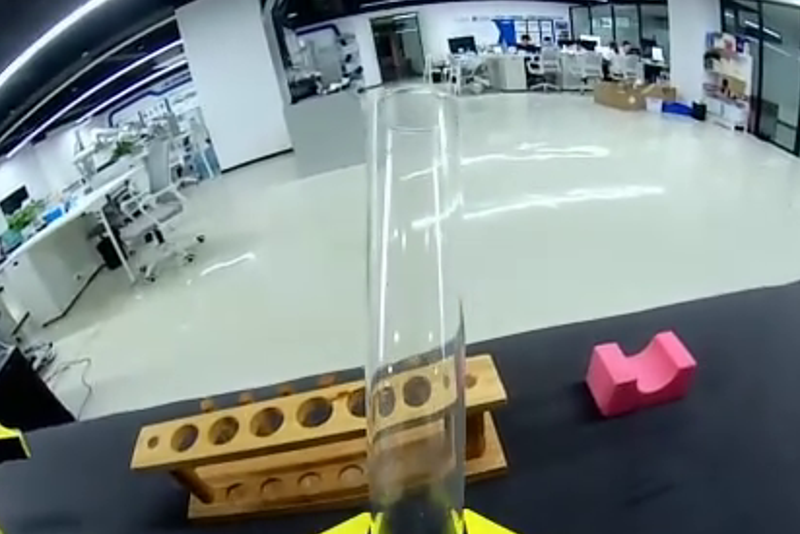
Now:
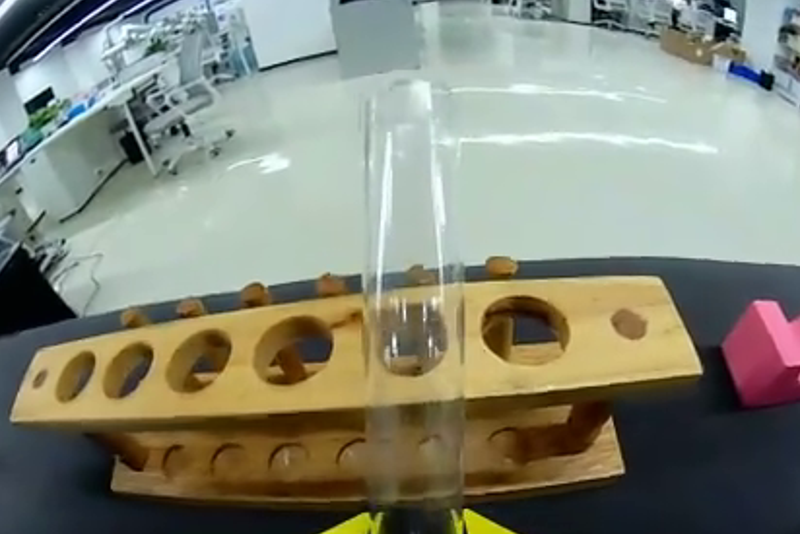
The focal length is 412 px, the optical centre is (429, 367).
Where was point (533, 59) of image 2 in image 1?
[477, 134]
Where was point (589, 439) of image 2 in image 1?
[480, 446]
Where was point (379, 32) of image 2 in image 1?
[330, 127]
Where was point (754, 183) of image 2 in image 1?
[696, 215]
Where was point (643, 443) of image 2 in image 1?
[530, 448]
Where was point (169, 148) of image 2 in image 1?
[145, 254]
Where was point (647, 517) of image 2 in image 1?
[532, 491]
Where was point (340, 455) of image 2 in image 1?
[340, 475]
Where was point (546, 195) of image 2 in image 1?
[500, 269]
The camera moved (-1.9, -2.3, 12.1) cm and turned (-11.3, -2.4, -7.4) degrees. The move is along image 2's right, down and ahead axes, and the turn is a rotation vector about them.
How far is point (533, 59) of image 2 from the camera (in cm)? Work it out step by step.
Match in image 1: (477, 134)
Lens distortion: too large to triangulate
Depth ~ 289.1 cm
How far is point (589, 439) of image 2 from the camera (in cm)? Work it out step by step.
Match in image 1: (480, 446)
Lens distortion: too large to triangulate
Depth ~ 14.6 cm
